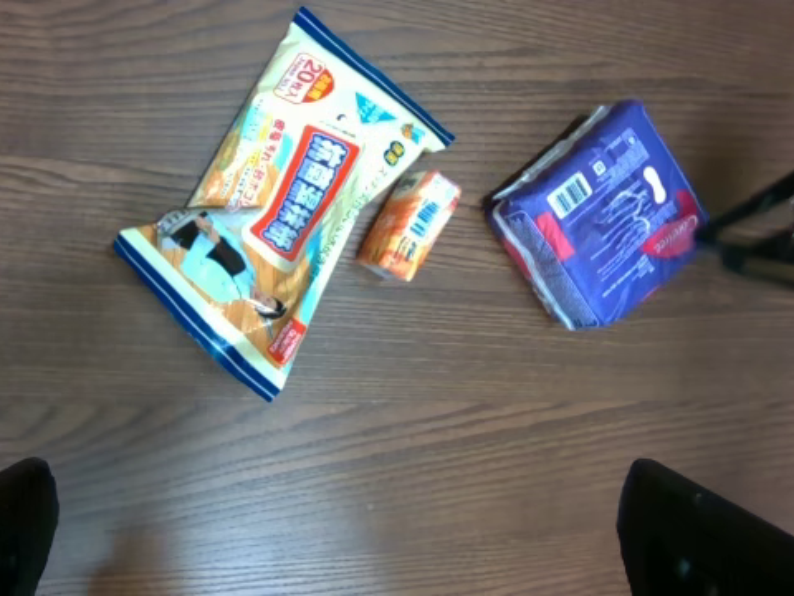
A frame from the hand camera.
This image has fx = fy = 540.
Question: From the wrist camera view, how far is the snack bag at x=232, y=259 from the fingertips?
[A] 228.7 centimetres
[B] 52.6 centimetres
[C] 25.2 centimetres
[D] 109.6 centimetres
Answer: C

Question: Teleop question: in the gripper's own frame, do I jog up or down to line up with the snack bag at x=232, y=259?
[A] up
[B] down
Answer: B

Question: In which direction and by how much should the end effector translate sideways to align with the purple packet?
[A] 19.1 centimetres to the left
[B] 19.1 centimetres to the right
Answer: B

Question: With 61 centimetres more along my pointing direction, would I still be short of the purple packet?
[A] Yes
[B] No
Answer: B

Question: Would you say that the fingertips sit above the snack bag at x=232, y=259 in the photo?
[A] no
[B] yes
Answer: A

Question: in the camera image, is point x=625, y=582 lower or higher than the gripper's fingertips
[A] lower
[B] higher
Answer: A

